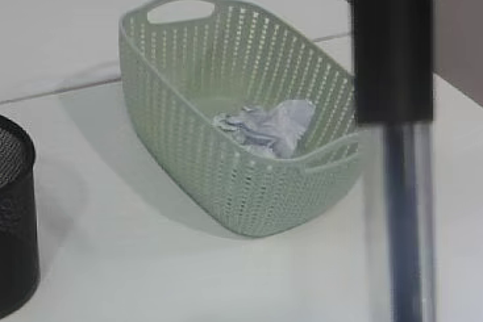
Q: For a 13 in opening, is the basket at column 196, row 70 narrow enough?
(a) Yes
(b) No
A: a
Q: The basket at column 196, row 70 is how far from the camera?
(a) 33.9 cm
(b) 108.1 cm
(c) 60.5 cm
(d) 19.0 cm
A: c
